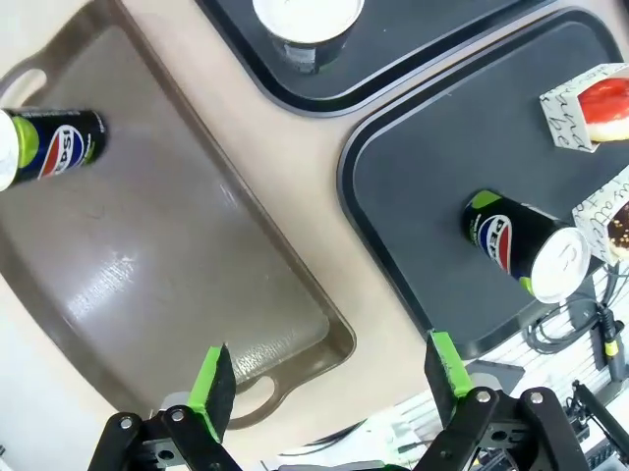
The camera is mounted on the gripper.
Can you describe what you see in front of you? I see a brown baking tray and two dark trays on a pale surface, with drink cans and small patterned boxes of food on them, and my gripper fingers at the bottom edge.
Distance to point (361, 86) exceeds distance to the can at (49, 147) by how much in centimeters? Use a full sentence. Depth-wise, point (361, 86) exceeds the can at (49, 147) by 7.5 cm.
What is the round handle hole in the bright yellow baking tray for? The tray with handle holes is brown, not yellow; the holes are likely for gripping it.
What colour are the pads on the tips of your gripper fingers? Bright green
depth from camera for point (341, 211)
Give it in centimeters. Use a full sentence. The distance from the camera to point (341, 211) comes out to 29.0 cm.
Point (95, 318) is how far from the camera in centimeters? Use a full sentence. The estimated depth of point (95, 318) from the camera is 32.1 cm.
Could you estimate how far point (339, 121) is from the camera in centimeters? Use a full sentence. The z-distance from the camera to point (339, 121) is 26.7 cm.
